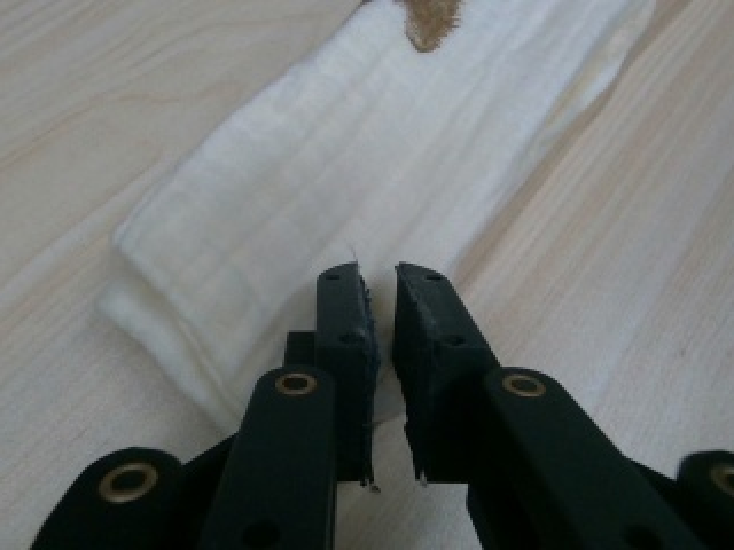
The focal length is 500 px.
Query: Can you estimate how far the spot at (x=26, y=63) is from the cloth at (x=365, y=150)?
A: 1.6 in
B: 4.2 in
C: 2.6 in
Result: B: 4.2 in
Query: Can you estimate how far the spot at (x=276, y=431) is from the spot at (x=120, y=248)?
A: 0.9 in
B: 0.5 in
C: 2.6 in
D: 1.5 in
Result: C: 2.6 in
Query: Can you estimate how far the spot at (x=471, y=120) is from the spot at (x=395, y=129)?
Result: 0.9 in
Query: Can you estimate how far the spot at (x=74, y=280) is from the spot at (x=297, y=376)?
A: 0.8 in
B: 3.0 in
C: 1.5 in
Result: B: 3.0 in
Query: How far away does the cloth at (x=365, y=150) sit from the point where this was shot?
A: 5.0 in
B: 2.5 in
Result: A: 5.0 in
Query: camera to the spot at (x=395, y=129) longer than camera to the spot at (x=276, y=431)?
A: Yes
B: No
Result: A: Yes
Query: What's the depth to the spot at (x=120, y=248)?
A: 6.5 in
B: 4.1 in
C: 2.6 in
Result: B: 4.1 in
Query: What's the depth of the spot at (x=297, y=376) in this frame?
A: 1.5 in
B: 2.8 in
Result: B: 2.8 in
